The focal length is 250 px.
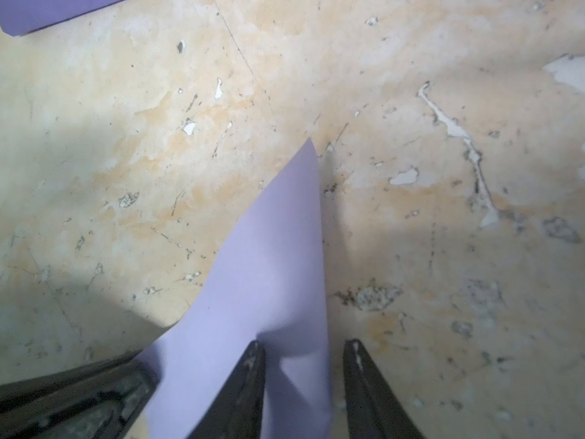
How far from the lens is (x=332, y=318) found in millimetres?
98

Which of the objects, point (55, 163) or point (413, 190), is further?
point (55, 163)

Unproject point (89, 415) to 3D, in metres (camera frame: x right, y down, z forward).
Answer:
(-0.079, 0.071, 0.099)

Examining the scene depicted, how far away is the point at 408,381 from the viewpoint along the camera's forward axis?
0.292 ft

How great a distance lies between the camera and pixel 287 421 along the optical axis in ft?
0.313

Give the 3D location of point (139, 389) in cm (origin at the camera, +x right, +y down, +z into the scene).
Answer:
(-6.8, 7.0, 11.2)

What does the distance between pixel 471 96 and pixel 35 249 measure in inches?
9.61

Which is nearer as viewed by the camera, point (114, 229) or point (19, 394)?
point (19, 394)

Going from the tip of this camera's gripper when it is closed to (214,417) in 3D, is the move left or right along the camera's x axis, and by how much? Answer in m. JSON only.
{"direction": "left", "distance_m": 0.022}

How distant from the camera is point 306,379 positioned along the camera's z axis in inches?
3.67

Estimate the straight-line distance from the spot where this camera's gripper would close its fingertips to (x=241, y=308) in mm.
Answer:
28

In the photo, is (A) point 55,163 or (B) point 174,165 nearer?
(B) point 174,165

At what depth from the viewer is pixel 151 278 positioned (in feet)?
0.420

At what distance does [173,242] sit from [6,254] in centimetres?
13.4

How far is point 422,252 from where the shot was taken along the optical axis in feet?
0.295

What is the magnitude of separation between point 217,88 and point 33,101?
5.73 inches

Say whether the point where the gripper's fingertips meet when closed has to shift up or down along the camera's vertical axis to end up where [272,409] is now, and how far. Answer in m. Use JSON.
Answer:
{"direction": "down", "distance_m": 0.019}

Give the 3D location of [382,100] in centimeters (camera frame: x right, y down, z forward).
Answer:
(3.7, -4.5, 9.8)

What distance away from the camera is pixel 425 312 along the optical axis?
89 mm

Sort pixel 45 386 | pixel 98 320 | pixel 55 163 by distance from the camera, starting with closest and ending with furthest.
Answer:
pixel 45 386
pixel 98 320
pixel 55 163

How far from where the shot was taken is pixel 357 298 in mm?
96

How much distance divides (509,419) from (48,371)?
22.2 centimetres

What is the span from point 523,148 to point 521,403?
79mm

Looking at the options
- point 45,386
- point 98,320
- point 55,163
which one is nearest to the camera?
point 45,386

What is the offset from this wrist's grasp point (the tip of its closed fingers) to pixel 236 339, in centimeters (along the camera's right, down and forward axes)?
(-2.6, -0.2, 0.7)

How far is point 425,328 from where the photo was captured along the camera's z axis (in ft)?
0.289
